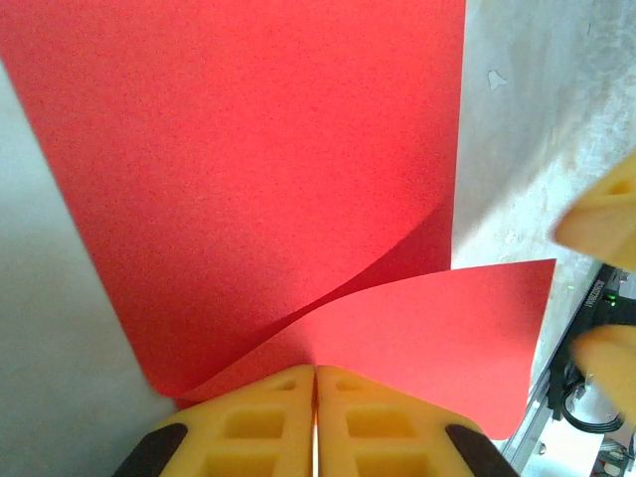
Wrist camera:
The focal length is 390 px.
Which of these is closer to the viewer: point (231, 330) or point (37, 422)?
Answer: point (37, 422)
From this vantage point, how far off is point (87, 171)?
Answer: around 0.054 metres
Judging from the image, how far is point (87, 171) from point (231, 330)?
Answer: around 0.039 metres
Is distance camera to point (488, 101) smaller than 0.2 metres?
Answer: yes
